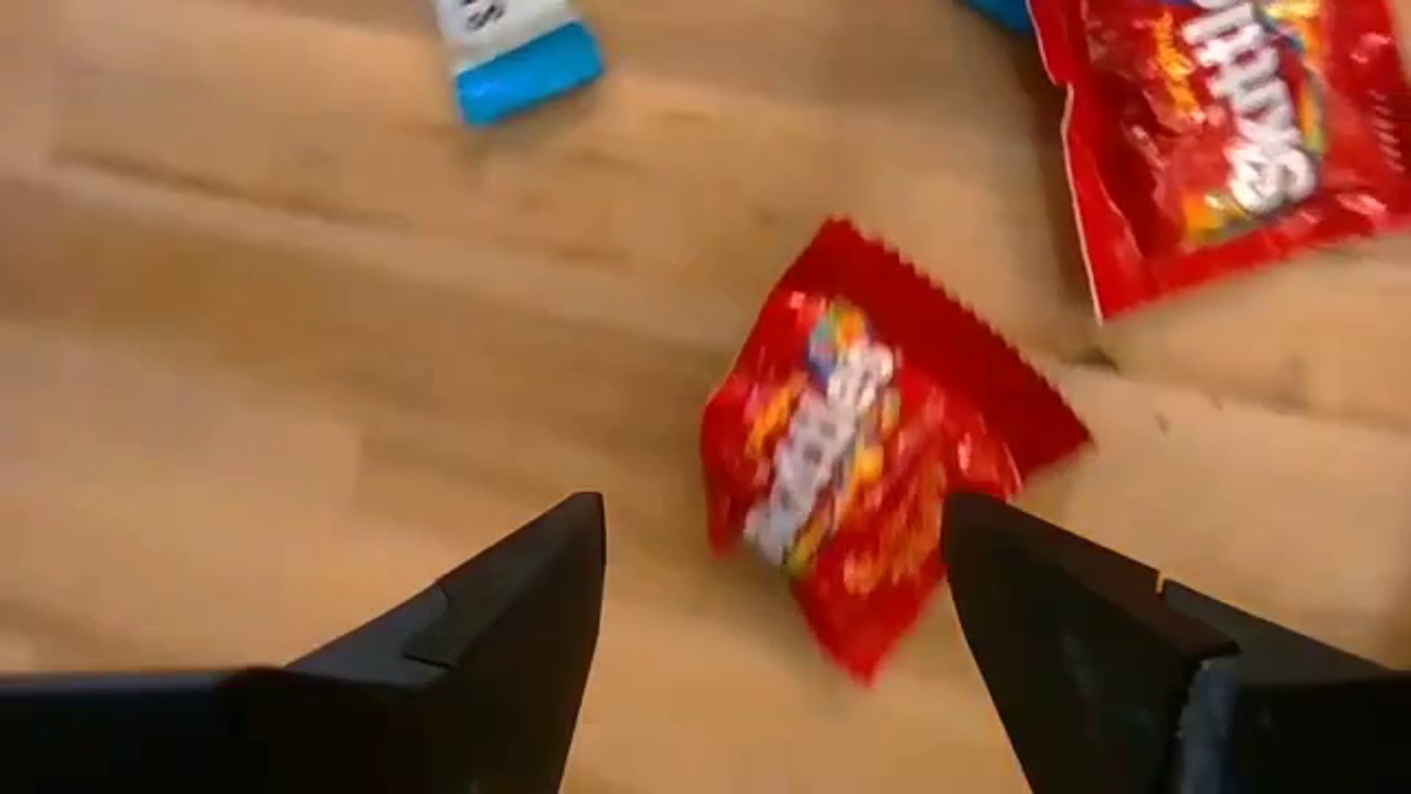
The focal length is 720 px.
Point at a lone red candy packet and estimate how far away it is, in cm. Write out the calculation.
Location: (876, 477)
Edges: (757, 552), (973, 314)
Span in the image = sqrt((973 - 757)^2 + (552 - 314)^2) = 321 px
Real span ≈ 7.0 cm
Distance = focal length * real span / span in the image = 720 * 7.0 / 321 = 15.7 cm
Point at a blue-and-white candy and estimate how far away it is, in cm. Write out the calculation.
Location: (508, 54)
Edges: (453, 65), (591, 35)
Span in the image = sqrt((591 - 453)^2 + (65 - 35)^2) = 141 px
Real span ≈ 3.3 cm
Distance = focal length * real span / span in the image = 720 * 3.3 / 141 = 16.9 cm
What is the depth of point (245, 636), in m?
0.191
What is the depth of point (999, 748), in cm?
17.0
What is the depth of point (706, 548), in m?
0.174
